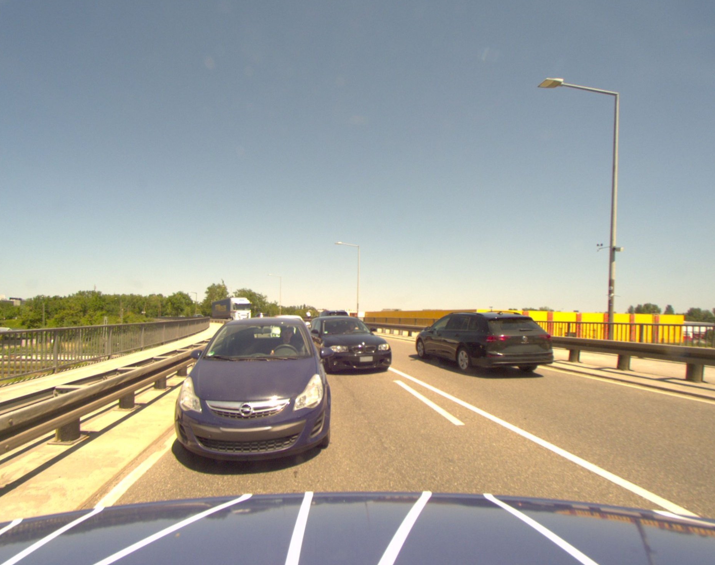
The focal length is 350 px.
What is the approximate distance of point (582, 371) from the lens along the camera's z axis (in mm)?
9187

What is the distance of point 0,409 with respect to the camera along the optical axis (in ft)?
14.8

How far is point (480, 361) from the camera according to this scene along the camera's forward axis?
7.92m

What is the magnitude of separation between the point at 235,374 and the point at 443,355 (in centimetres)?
707

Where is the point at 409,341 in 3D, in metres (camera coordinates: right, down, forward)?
(2.52, 3.06, 18.23)

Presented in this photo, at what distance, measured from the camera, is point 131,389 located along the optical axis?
411cm

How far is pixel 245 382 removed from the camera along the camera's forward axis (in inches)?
141

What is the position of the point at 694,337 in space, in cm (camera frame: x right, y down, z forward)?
(833, 145, 993)

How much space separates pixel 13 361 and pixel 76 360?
1930 millimetres

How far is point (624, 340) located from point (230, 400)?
1257 centimetres

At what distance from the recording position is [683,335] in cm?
1031

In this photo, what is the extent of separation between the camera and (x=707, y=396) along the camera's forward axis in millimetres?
6743

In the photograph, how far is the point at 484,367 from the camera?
25.1 ft

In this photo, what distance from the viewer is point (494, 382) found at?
8135mm

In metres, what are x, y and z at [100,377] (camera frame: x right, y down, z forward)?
(-5.96, 2.16, 7.16)

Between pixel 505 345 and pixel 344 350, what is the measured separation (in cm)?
340

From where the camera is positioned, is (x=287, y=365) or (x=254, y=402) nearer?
(x=254, y=402)

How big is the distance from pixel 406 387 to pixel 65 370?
763cm

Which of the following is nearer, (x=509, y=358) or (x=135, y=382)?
(x=135, y=382)

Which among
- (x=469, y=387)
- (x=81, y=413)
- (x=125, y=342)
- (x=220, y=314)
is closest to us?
(x=81, y=413)

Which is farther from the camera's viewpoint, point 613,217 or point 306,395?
point 613,217

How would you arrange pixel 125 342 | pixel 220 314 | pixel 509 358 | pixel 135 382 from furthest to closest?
pixel 220 314 → pixel 125 342 → pixel 509 358 → pixel 135 382

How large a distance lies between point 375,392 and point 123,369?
6.68m
